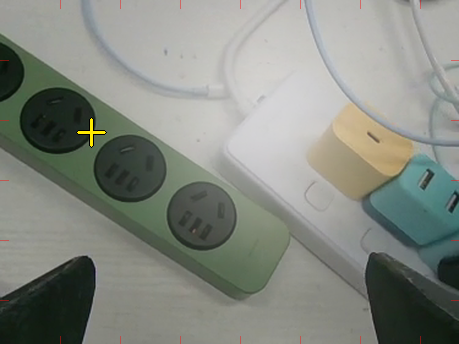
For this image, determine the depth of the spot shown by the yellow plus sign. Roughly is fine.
25 centimetres.
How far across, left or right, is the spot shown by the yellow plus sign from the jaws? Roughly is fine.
Left 8 centimetres.
